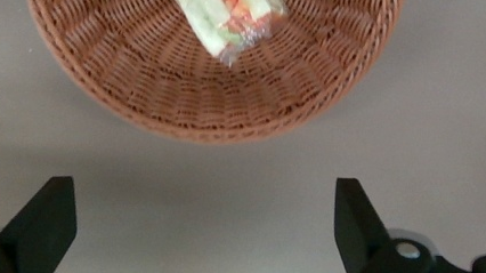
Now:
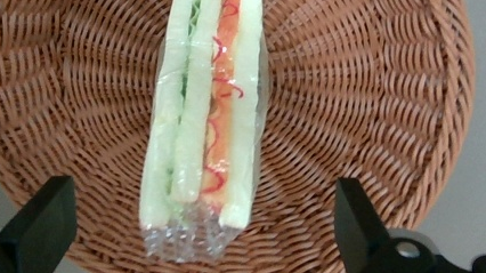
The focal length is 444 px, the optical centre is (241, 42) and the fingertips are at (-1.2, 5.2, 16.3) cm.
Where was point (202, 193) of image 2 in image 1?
[231, 12]
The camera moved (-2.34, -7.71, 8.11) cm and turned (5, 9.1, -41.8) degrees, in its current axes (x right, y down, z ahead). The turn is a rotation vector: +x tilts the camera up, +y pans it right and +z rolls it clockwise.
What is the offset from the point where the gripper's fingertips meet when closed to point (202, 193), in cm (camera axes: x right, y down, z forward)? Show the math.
Same point in image 1: (231, 12)
Lens distortion: small
With the camera's turn undone = (231, 12) rotated by (-5, -9.1, 41.8) degrees = (175, 24)
Disparity in y = 24 − 193 = -169 px
Pixels from centre = 24 − 42 = -18 px
Depth = (focal length × move down − pixels from centre × move ahead) ÷ disparity = (444 × (-7.71) − (-18) × 8.11) ÷ (-169) = (-3423.24 − (-145.98)) ÷ (-169) = -3277.26 ÷ (-169) = 19.4 cm
Right of the camera = (x − centre x) × depth ÷ focal length = (202 − 241) × 19.4 ÷ 444 = -1.7 cm
Down from the camera = (y − centre y) × depth ÷ focal length = (193 − 42) × 19.4 ÷ 444 = 6.6 cm
From the fingertips = (right, down, depth) − fingertips = (-1.7, 6.6, 19.4) − (-1.2, 5.2, 16.3) = (-0.5, 1.4, 3.1) cm
If I closed now, would that point be between the fingertips? no
